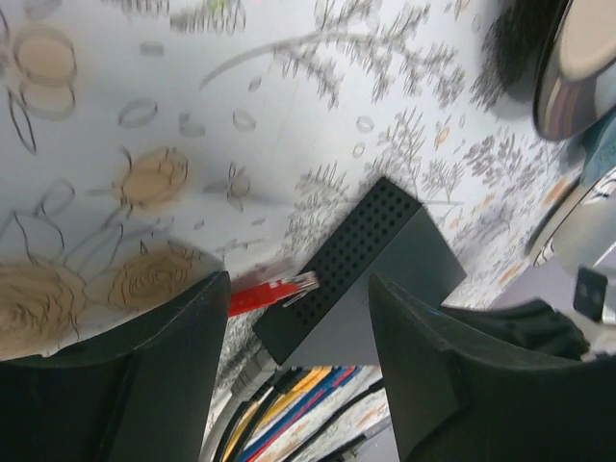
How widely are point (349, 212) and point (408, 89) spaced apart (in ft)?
0.192

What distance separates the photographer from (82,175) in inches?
3.63

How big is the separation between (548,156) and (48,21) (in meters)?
0.366

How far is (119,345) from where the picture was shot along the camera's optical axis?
0.248ft

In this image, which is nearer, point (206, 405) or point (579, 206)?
point (206, 405)

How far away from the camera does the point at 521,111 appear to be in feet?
0.755

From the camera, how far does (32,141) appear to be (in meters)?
0.081

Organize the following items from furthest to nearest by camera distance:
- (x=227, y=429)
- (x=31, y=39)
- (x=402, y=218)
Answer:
(x=227, y=429)
(x=402, y=218)
(x=31, y=39)

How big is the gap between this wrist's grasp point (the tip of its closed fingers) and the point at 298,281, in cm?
2.5

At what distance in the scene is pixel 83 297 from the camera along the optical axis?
114 mm

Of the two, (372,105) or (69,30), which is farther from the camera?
(372,105)

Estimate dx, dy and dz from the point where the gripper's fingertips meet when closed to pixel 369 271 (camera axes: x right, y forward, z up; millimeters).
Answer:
(33, 25, 1)

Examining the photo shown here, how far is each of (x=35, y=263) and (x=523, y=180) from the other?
0.351 m

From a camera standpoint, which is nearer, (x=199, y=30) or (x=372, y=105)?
(x=199, y=30)

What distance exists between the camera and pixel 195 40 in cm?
8.9

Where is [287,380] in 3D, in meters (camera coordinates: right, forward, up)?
(-0.008, 0.222, -0.086)

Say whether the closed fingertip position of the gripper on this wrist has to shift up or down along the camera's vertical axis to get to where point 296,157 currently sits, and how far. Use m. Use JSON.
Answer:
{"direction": "up", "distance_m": 0.045}

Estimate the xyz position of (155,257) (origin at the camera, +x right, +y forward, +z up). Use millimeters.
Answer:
(-47, 123, -7)

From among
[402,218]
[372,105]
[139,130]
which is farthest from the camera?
[402,218]

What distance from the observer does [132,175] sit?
3.95 inches

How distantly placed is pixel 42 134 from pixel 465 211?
0.266 meters

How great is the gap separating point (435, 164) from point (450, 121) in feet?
0.081

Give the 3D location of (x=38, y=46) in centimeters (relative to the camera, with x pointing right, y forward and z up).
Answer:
(-5.1, 7.2, 3.6)

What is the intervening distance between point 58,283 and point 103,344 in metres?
0.043

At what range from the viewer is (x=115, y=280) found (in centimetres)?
11.8

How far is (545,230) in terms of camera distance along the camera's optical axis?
48.5cm

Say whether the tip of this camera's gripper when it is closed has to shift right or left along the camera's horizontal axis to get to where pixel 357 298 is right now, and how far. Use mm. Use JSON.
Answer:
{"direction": "right", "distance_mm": 29}
